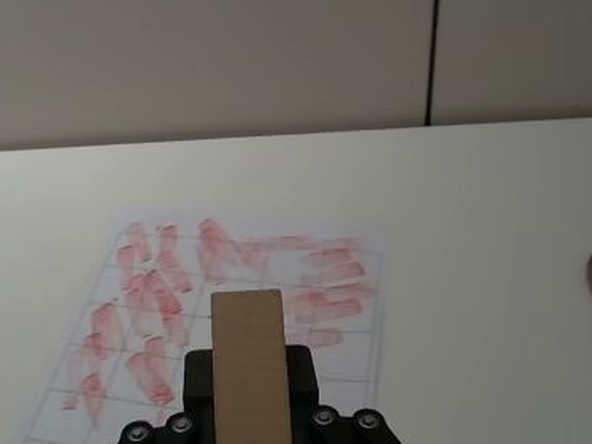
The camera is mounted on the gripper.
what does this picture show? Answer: A wrist-camera view of a gripper holding a tan block over a red-smeared grid sheet on a white table.
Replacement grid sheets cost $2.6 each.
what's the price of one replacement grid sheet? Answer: One replacement grid sheet costs $2.6.
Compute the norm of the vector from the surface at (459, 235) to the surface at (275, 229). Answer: 12.5cm
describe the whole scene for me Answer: A white table stands in front of a plain, light-coloured backdrop with a dark vertical line in it. A sheet with a faint grid lies on the table, covered in reddish smears. A tan rectangular block held in black gripper hardware sticks in from the bottom edge, and part of a brownish object shows at the right edge.
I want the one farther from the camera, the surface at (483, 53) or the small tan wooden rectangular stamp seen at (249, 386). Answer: The surface at (483, 53)
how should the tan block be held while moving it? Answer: Firmly, by its sides.
